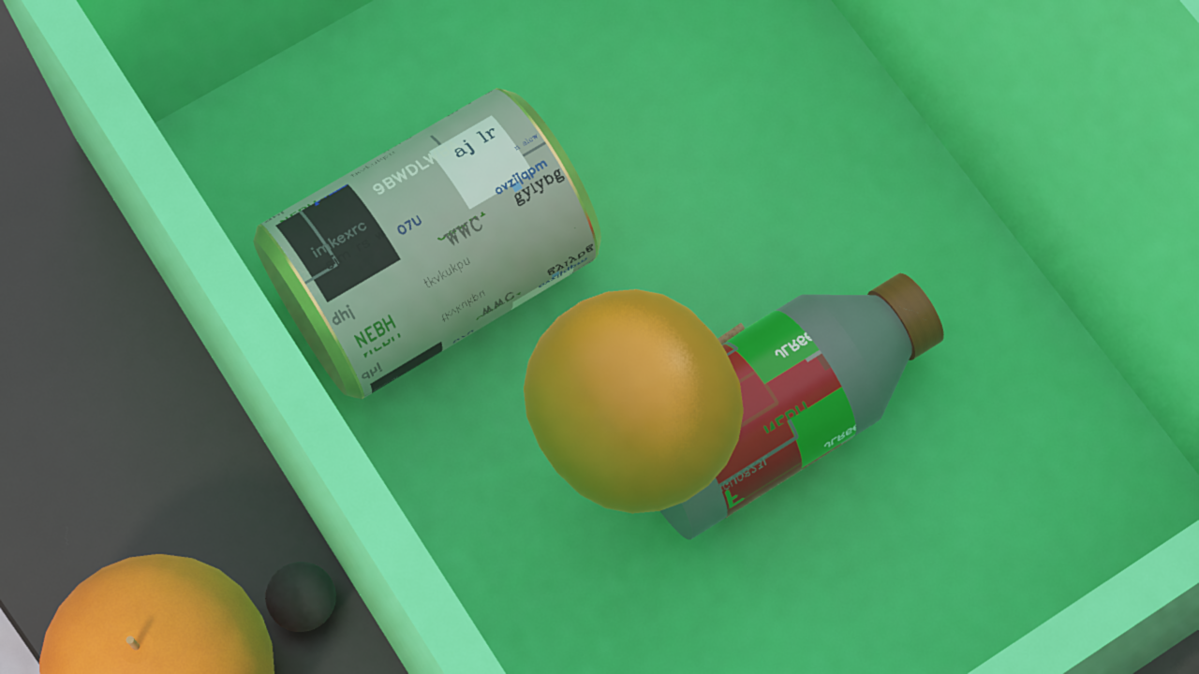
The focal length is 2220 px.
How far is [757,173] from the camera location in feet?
2.860

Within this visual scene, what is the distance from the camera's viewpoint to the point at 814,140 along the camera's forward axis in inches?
34.51

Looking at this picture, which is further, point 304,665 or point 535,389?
point 304,665

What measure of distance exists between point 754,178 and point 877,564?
161 millimetres

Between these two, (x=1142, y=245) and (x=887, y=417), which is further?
(x=887, y=417)

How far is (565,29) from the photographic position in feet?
2.934

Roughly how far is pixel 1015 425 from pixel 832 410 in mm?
88

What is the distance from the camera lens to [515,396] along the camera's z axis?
2.755ft

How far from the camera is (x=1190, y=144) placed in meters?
0.695

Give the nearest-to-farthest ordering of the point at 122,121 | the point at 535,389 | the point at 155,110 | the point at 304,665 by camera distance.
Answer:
the point at 122,121 → the point at 535,389 → the point at 304,665 → the point at 155,110

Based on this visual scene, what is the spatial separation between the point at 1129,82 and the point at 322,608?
1.096ft

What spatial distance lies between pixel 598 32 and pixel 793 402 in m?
0.196

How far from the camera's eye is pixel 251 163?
2.868ft

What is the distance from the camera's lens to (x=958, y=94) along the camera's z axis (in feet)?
2.739

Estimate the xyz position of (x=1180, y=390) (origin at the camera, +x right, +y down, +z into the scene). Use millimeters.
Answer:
(210, 19, 801)

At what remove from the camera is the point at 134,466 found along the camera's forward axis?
2.736 feet

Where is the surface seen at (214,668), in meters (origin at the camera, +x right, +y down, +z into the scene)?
(-0.128, 0.111, 0.740)

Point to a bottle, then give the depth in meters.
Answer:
[811, 387], 0.785 meters
